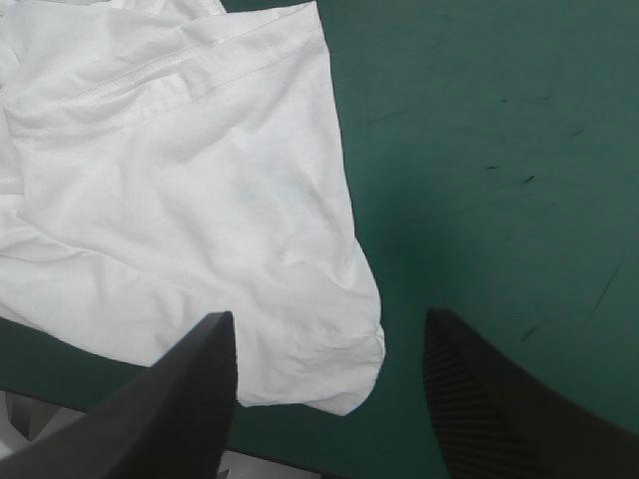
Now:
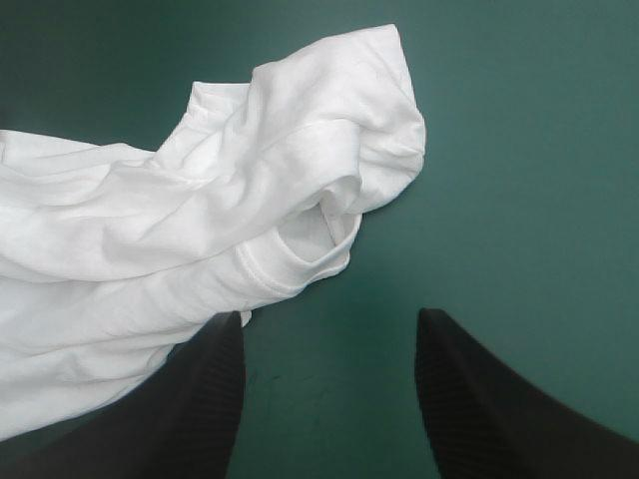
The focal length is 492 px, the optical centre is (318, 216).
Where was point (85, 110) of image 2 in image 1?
out of view
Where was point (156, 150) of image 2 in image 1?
out of view
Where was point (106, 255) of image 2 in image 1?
out of view
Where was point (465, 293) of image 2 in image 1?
out of view
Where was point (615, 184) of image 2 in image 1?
out of view
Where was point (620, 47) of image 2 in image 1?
out of view
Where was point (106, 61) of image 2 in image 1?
out of view
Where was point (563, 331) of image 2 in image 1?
out of view
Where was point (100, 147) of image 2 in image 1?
out of view
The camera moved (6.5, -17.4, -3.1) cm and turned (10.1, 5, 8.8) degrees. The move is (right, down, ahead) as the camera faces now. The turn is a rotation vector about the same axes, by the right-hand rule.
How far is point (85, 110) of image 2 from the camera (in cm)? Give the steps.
In image 1: out of view, so can't triangulate
Depth ≈ 33.3 cm
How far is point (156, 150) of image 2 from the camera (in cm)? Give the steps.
In image 1: out of view, so can't triangulate
Depth ≈ 32.7 cm
